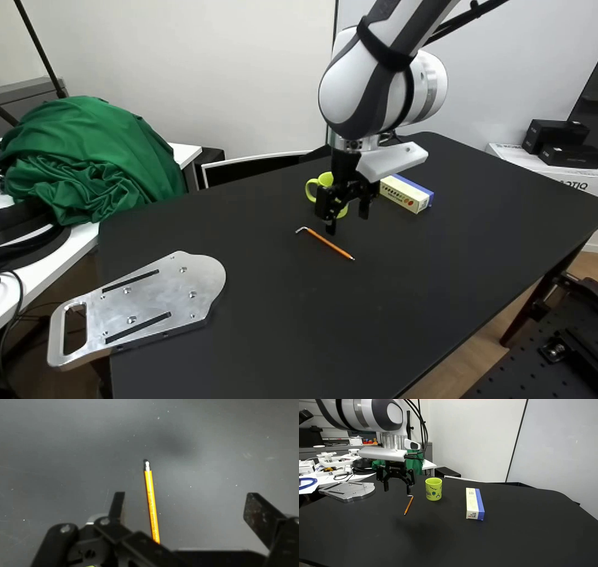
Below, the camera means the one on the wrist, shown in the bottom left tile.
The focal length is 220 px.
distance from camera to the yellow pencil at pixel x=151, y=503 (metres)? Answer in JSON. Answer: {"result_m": 0.267}
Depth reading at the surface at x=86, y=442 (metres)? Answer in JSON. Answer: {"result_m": 0.246}
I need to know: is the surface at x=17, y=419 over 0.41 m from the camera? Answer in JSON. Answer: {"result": false}
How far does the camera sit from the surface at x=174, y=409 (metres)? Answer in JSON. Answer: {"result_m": 0.242}
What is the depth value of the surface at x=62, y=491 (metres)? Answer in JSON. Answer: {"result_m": 0.261}
